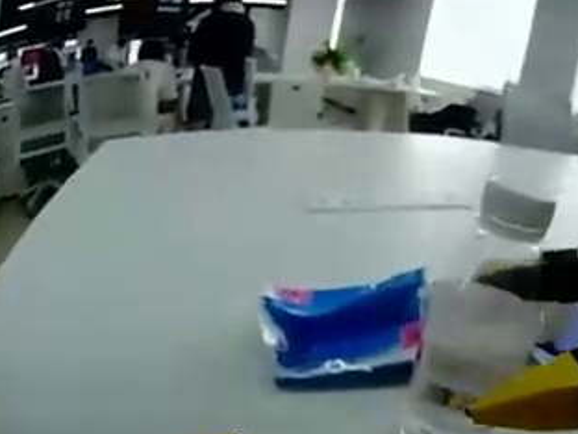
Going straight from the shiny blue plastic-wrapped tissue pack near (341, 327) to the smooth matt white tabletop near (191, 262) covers 20.7 cm.
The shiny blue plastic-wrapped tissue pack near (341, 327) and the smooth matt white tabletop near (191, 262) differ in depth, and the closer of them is the shiny blue plastic-wrapped tissue pack.
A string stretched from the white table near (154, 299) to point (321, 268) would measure 18.0 cm.
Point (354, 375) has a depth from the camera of 26.5 cm.
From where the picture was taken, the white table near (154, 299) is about 36.6 cm away.
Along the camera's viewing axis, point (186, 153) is 85.6 cm out.
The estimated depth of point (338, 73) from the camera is 353.4 cm.
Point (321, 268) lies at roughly 42.1 cm from the camera.
